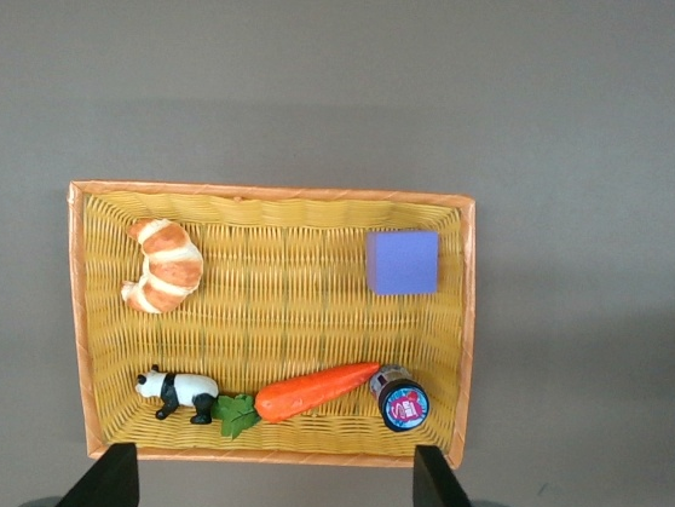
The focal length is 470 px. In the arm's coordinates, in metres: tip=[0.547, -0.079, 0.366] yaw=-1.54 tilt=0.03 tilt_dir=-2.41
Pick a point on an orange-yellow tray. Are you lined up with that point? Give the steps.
Orange-yellow tray: at (465, 327)
Spot straight below the gripper: (289, 314)
Gap right in the picture: about 0.177 m
Gap up in the picture: about -0.008 m
Picture right, in the arm's axes = (cos(yaw), sin(yaw)) = (cos(-1.54), sin(-1.54)) = (0.031, -1.000)
Picture up, in the arm's axes = (-sin(yaw), cos(yaw)) = (1.000, 0.031)
Move = gap right * picture right + gap up * picture up = 0.177 * (0.031, -1.000) + (-0.008) * (1.000, 0.031) = (-0.003, -0.177) m
New position = tip + move = (0.547, -0.079) + (-0.003, -0.177) = (0.544, -0.256) m
Length of the move = sqrt((-0.003)^2 + (-0.177)^2) = 0.177 m
Lined up (within 0.02 m)? 0.177 >= 0.02, so no
